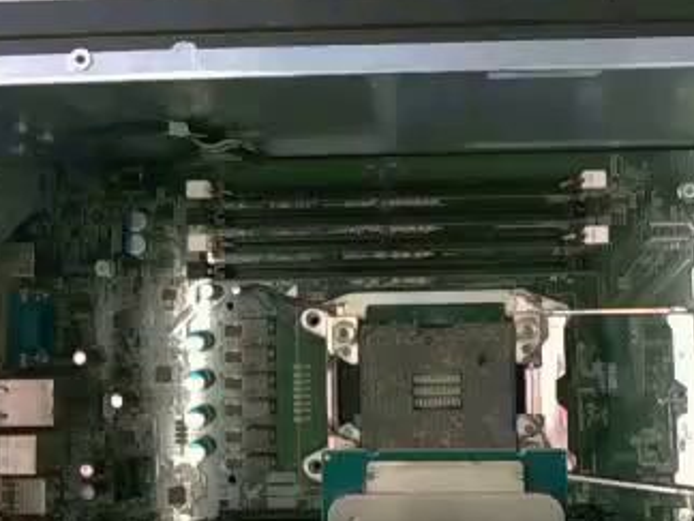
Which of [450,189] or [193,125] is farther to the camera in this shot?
[450,189]

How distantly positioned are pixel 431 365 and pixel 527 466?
163 millimetres

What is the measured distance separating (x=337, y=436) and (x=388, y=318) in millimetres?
48

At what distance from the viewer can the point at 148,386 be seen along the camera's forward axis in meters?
0.334

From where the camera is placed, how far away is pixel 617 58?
180 millimetres

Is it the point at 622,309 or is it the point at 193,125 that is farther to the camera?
the point at 622,309

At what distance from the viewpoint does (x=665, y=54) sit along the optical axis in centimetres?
17.9

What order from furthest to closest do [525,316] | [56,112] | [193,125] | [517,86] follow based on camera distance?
[525,316] → [193,125] → [56,112] → [517,86]

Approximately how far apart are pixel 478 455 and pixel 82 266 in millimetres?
222

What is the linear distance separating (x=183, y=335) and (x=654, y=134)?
0.193 meters

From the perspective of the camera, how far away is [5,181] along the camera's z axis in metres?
0.273

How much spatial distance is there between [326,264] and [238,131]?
0.201 ft

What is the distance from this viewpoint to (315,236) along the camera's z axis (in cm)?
33.1

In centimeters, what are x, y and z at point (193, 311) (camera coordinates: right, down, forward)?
(-5.9, 2.0, 33.4)

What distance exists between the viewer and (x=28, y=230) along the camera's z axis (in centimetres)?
33.9

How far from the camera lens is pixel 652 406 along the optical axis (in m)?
0.320

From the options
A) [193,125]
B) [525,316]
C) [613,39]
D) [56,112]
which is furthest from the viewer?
[525,316]

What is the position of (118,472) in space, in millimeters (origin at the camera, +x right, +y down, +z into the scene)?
(-85, 79, 326)

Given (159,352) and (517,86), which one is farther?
(159,352)

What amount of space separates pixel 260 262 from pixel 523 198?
105 mm

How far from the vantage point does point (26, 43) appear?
19.0 centimetres

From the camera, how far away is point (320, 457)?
1.067ft

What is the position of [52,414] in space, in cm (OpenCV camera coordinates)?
(-10.4, 5.4, 30.8)
